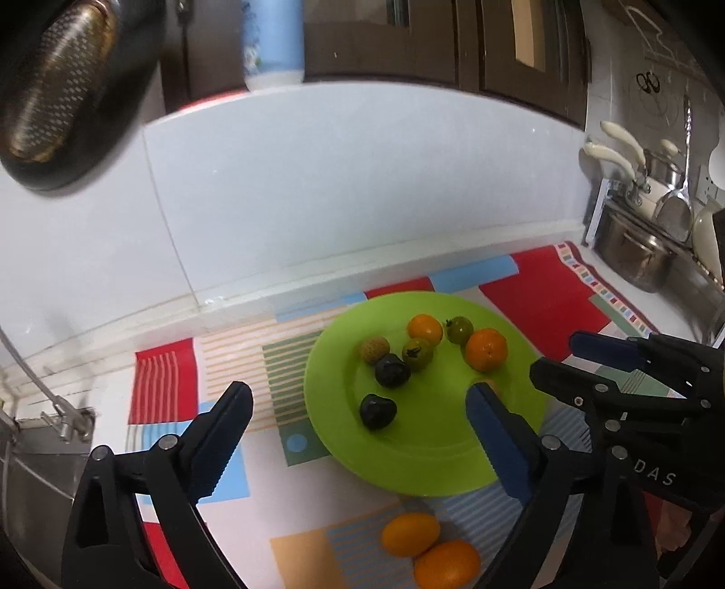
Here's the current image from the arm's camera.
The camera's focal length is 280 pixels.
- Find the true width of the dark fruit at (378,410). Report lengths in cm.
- Roughly 2.8 cm
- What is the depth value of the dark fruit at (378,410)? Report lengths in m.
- Roughly 0.198 m
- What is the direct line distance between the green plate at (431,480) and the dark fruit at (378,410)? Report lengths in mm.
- Roughly 66 mm
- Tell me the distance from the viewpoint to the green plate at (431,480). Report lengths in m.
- Roughly 0.161 m
